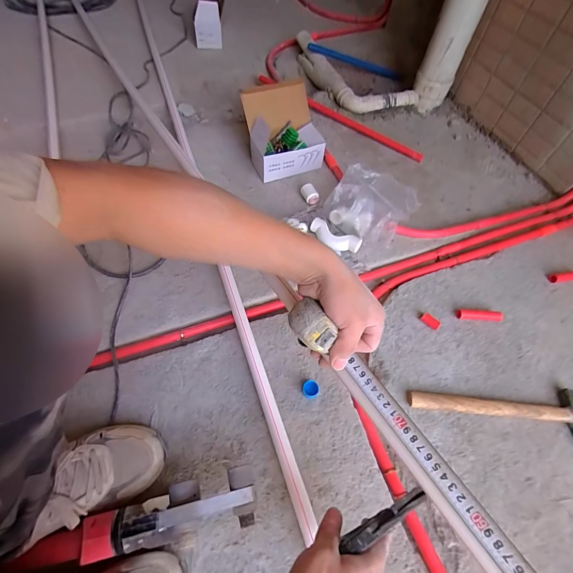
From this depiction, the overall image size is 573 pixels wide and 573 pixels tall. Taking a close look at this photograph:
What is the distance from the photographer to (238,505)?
0.416 m

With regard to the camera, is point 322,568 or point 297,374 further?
point 297,374

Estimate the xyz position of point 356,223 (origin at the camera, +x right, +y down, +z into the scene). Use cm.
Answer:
(16.3, -14.6, 74.5)

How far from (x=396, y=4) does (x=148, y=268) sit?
4.624 feet

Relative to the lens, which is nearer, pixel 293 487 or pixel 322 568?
pixel 322 568

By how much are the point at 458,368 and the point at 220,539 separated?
49.9 centimetres

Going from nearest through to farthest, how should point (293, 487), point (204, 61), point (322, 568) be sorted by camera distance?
point (322, 568), point (293, 487), point (204, 61)

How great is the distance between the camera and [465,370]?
616 millimetres

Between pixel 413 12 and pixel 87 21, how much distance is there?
46.76 inches

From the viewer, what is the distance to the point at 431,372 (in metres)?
0.610

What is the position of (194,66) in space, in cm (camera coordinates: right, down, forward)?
(-30.1, -72.1, 105.1)

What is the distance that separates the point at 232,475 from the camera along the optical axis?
17.29 inches

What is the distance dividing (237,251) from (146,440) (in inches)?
14.13

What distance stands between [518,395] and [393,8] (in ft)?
4.863

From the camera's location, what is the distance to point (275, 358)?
62.1 cm

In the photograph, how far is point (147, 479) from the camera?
47.5cm

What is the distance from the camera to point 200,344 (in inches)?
24.84

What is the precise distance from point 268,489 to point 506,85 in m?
1.189

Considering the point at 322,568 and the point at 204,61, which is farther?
the point at 204,61

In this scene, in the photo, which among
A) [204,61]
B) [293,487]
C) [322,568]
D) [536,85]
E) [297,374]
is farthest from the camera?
[204,61]

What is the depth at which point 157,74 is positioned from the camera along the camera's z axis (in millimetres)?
1111

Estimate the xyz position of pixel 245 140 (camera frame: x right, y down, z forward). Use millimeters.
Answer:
(-124, -443, 968)

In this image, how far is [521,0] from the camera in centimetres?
81.9
